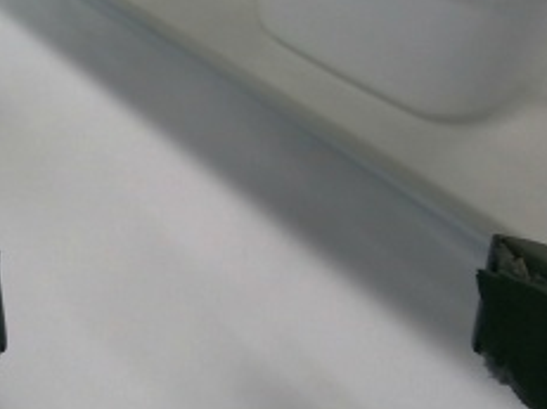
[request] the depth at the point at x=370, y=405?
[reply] I'd say 6.4 inches.
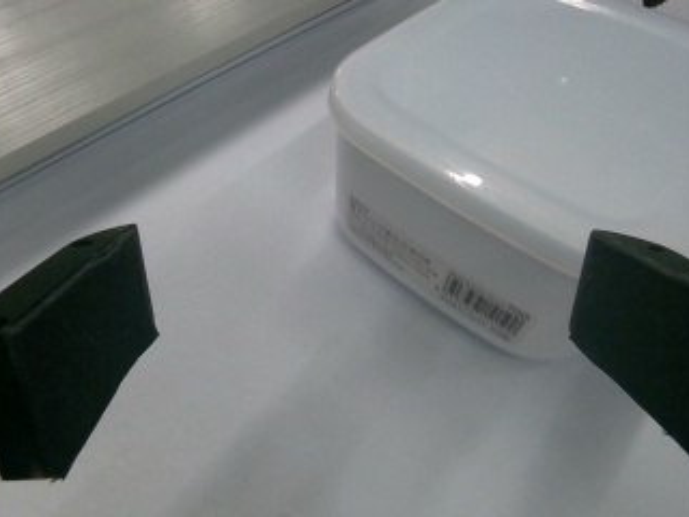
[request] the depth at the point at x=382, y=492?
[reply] I'd say 5.2 inches.
